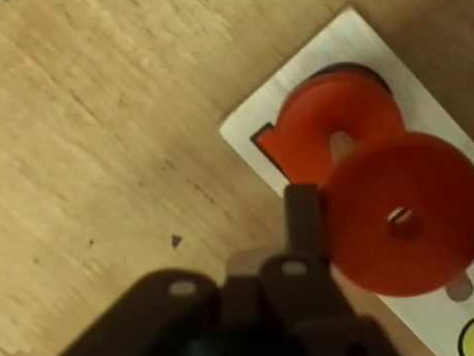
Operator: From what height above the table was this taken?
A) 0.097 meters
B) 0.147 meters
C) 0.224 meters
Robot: C
